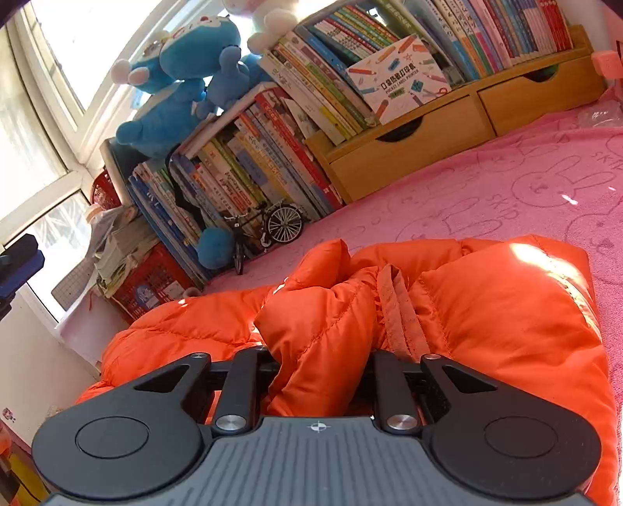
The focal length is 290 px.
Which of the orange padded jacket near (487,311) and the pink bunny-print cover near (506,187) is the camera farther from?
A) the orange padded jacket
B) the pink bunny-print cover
B
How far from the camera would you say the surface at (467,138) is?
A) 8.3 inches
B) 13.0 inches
B
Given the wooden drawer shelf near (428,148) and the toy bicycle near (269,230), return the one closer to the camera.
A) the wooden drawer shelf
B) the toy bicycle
A
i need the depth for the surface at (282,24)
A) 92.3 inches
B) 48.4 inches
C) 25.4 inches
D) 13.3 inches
D
